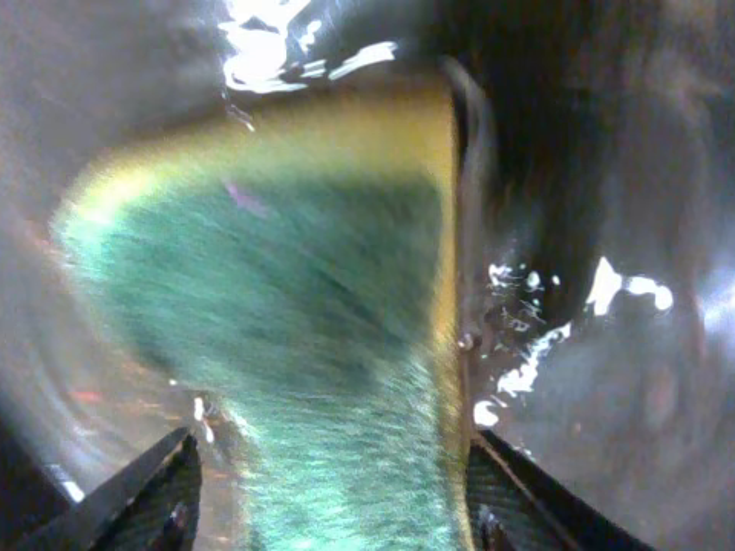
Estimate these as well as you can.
How far is the green sponge at (291, 276) from where the picture was taken? A rough figure will do.
Answer: The depth is 7 cm.
How far is the spot at (461, 28) from where the picture was taken? A rough figure will do.
Answer: The depth is 7 cm.
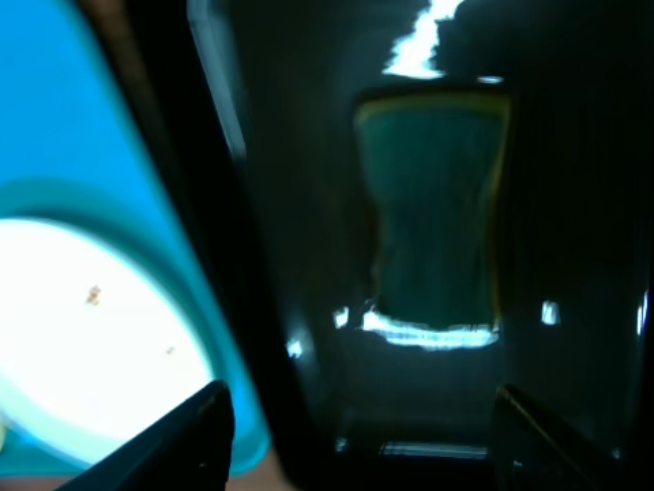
How far is the black tray at (582, 203) from where the picture was taken? A rough figure will do.
Answer: The depth is 17 cm.
How far is the spot at (418, 302) from where the picture was taken? A rough figure will do.
Answer: The depth is 22 cm.
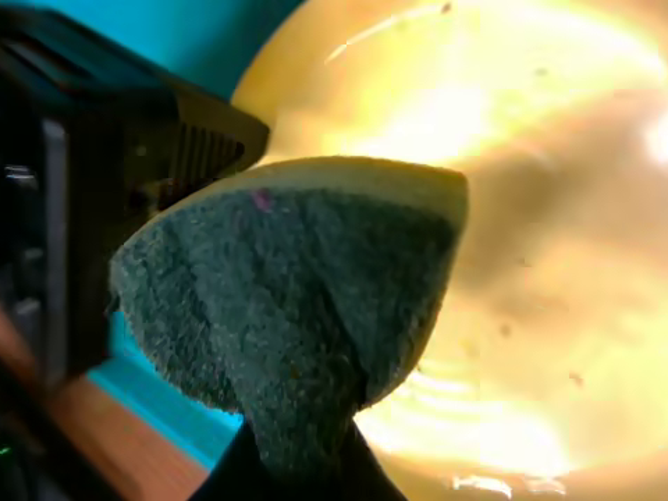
How far is the plate at (567, 209) from where the picture was taken? A rough figure will do.
Answer: The depth is 14 cm.
How far is the spot at (66, 138) from where the picture was taken? A rough figure will do.
Answer: The depth is 8 cm.
